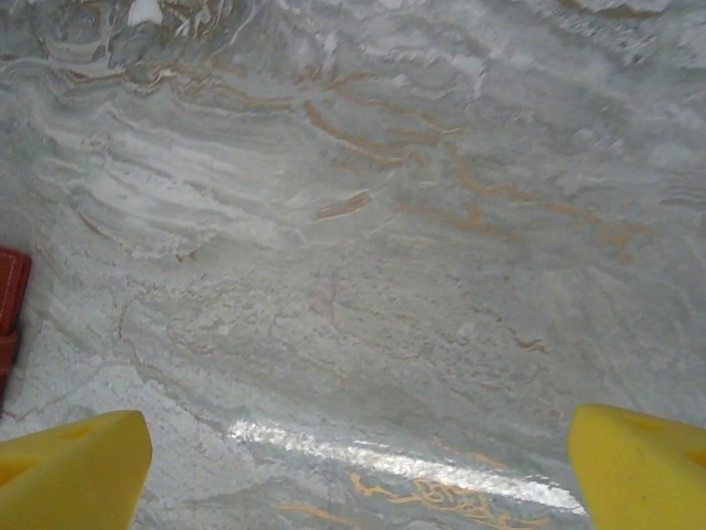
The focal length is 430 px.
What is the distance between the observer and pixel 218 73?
20.1 centimetres

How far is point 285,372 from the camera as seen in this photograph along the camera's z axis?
188mm

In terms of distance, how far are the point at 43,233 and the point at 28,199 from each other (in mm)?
23

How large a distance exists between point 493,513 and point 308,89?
0.187m

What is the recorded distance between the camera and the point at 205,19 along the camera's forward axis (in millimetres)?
204

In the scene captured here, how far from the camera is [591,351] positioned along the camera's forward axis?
0.501ft

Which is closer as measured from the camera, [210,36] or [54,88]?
[210,36]

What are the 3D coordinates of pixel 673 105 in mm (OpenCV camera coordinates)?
(110, -55, 147)

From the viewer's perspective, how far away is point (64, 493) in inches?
2.72

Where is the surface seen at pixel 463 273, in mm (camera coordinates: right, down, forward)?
(42, 3, 167)

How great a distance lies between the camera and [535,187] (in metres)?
0.160

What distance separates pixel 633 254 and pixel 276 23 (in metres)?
0.175

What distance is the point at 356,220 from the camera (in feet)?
0.590

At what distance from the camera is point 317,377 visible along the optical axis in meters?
0.183

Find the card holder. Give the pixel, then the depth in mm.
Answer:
(11, 293), 224 mm

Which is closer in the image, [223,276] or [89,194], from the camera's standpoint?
[223,276]

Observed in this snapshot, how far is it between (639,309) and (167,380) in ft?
0.661
